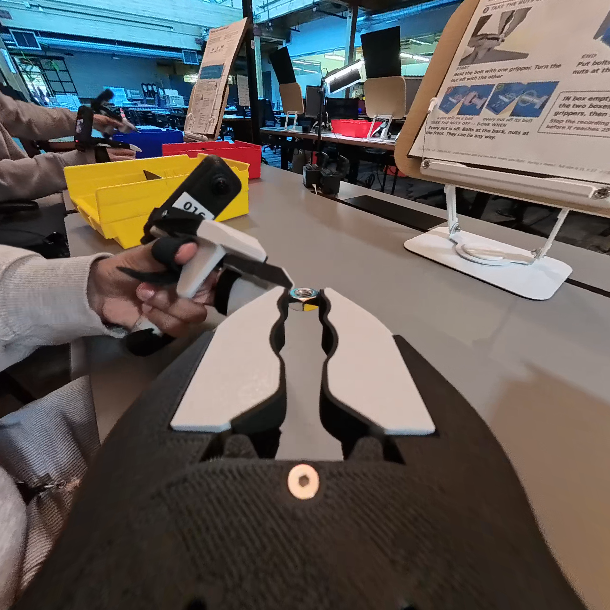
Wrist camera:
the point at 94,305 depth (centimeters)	22.9
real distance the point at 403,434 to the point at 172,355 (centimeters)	25.7
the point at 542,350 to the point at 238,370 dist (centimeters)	34.2
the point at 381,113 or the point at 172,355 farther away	point at 381,113
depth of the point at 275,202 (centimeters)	67.4
